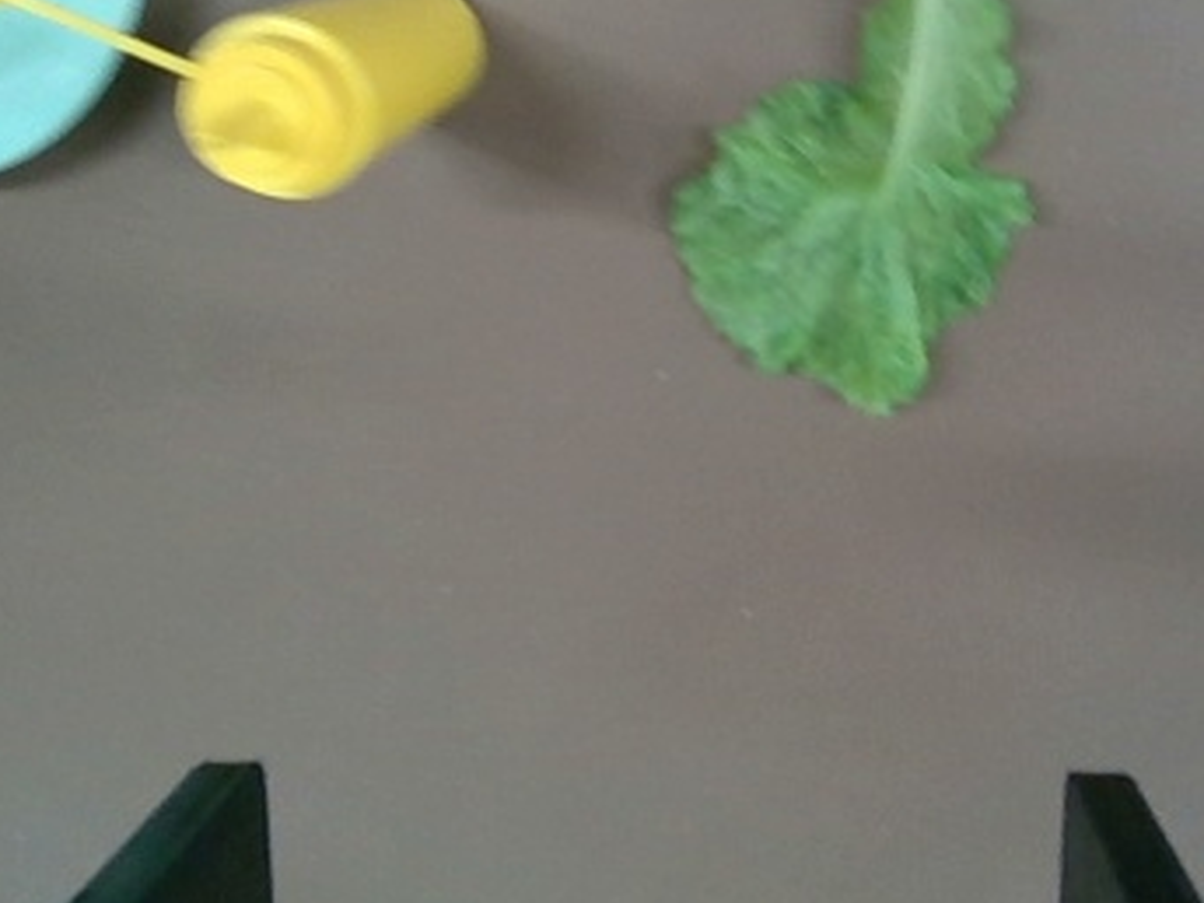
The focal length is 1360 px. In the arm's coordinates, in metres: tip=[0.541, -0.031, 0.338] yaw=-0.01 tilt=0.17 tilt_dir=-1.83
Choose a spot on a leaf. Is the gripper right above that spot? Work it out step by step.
Leaf: pixel (841, 225)
Where the gripper would land: (767, 217)
Gap right in the picture ≈ 0.026 m
Gap up in the picture ≈ -0.003 m
Picture right, in the arm's axes = (cos(yaw), sin(yaw)) = (cos(-0.01), sin(-0.01)) = (1.000, -0.010)
Picture up, in the arm's axes = (-sin(yaw), cos(yaw)) = (0.010, 1.000)
Move = gap right × picture right + gap up × picture up = 0.026 × (1.000, -0.010) + (-0.003) × (0.010, 1.000) = (0.026, -0.003) m
Goal = tip + move = (0.541, -0.031) + (0.026, -0.003) = (0.567, -0.034) m
Length of the move = √(0.026² + (-0.003)²) = 0.026 m
Lined up (within 0.02 m)? 0.026 ≥ 0.02, so no
